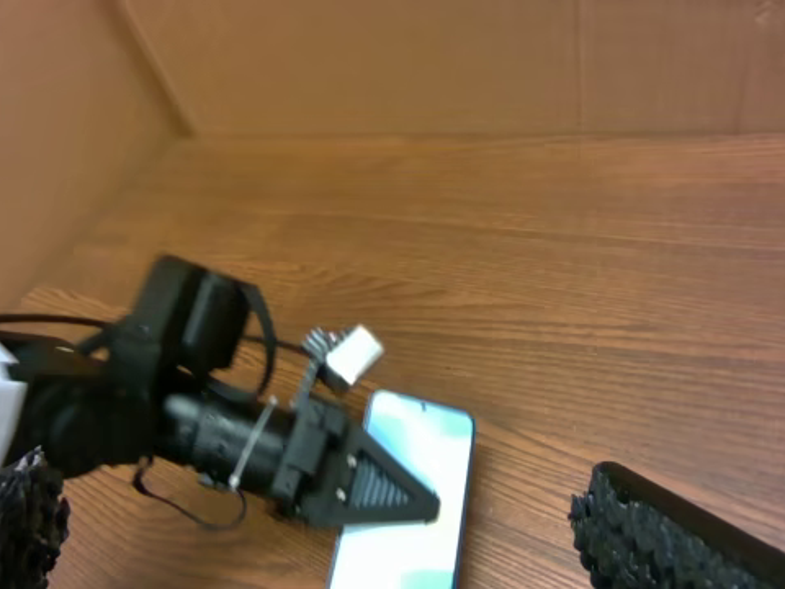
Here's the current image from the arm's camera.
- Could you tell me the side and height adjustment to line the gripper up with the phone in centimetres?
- right by 3.6 cm / down by 20.8 cm
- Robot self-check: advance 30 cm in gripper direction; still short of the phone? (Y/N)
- N
